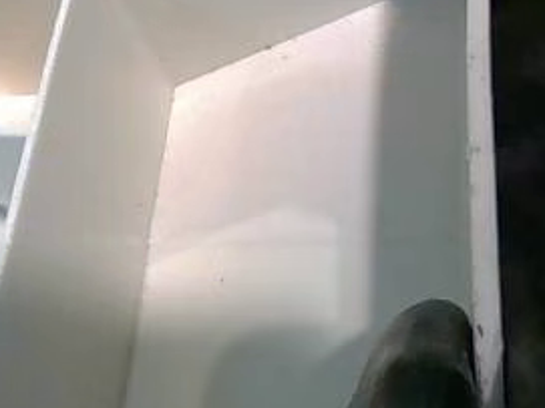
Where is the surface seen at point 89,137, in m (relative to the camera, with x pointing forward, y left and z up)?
(0.142, 0.030, 0.011)

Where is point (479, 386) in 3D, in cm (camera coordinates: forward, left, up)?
(7.3, -1.9, -1.7)

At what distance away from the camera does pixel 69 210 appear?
0.13 metres

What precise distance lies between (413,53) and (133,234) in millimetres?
51

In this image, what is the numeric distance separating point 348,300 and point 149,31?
6.4 centimetres

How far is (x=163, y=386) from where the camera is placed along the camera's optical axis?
126 mm

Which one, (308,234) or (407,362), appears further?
(308,234)

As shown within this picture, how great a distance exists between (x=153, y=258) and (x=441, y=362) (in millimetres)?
63

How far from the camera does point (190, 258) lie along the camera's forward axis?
0.12 m

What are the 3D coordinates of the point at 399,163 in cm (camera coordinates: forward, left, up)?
(12.3, -2.0, 0.6)

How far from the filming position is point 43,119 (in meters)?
0.13

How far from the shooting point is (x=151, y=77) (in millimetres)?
151

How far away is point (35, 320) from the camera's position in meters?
0.12

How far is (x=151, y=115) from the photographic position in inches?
5.62

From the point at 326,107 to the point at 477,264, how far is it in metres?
0.05

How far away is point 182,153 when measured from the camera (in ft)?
0.42

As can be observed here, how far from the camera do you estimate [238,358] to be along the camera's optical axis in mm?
120

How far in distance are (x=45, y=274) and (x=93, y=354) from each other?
0.01 m

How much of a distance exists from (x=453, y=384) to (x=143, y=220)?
7.1 centimetres
